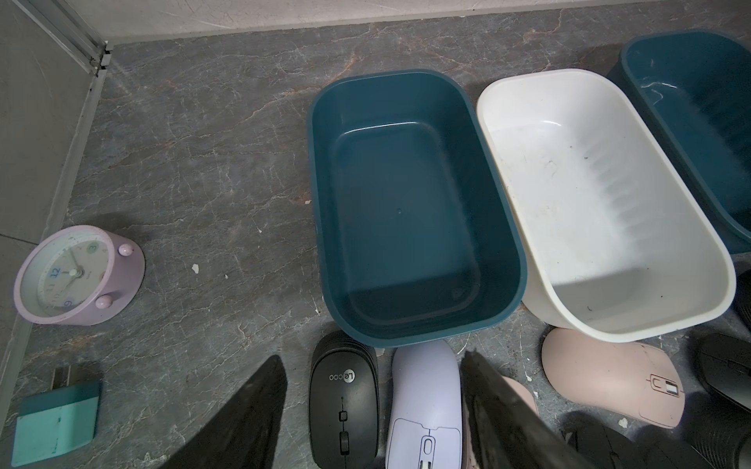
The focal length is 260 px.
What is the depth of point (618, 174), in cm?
28.2
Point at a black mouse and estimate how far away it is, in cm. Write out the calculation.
Position in the image: (342, 393)
Edges: (309, 400), (378, 400)
Apparent size = 378 - 309 = 69 px
Physical size ~ 5.6 cm
Depth = focal length * physical size / apparent size = 260 * 5.6 / 69 = 21.1 cm
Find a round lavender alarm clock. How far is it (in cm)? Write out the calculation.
Position in the image: (79, 277)
Edges: (77, 324), (80, 225)
Apparent size = sqrt((80 - 77)**2 + (324 - 225)**2) = 99 px
Physical size ~ 8.5 cm
Depth = focal length * physical size / apparent size = 260 * 8.5 / 99 = 22.3 cm
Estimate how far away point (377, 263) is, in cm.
27.1
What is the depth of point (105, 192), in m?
0.301
